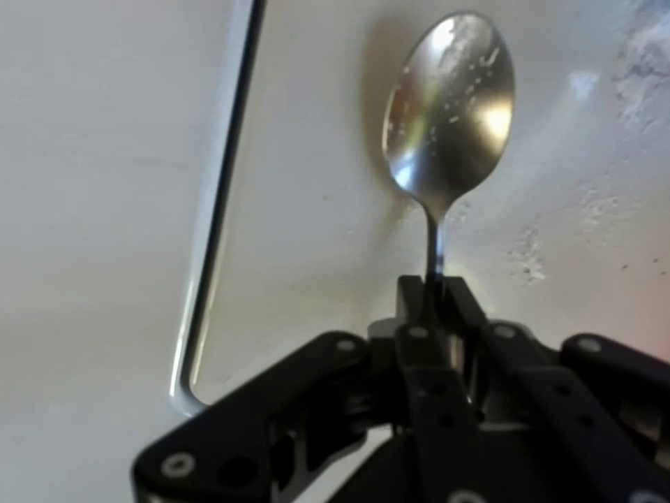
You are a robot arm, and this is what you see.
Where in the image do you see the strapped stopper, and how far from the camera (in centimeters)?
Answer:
I can't answer that: there isn't a strapped stopper in the photo.
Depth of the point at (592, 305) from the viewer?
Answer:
approximately 21.5 centimeters
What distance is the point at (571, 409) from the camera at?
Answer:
approximately 9.2 centimeters
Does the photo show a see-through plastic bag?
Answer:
no
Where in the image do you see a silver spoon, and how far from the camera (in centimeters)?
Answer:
(451, 111), 14.2 centimeters
